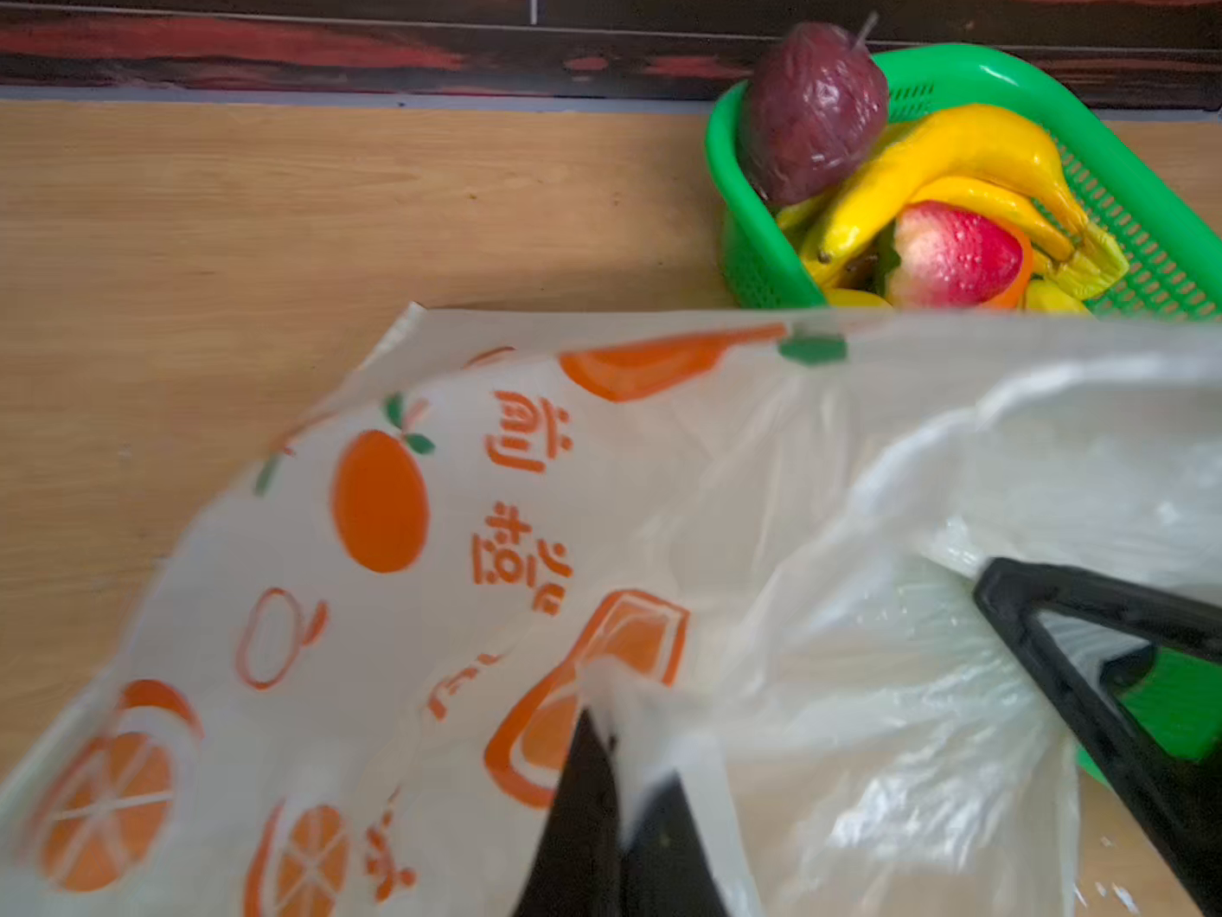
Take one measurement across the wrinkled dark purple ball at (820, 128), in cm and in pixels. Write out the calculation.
Real size ≈ 7.0 cm
Edges: (756, 64), (857, 165)
Size in the image = sqrt((857 - 756)^2 + (165 - 64)^2) = 143 px
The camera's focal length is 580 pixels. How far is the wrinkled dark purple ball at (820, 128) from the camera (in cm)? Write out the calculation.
Distance = focal length * real size / size in the image = 580 * 7.0 / 143 = 28.4 cm
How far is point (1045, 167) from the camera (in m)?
0.341
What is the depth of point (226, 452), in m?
0.305
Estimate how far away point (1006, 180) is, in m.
0.345
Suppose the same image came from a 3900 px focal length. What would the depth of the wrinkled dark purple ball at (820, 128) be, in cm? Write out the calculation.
Distance = focal length * real size / size in the image = 3900 * 7.0 / 143 = 190.9 cm
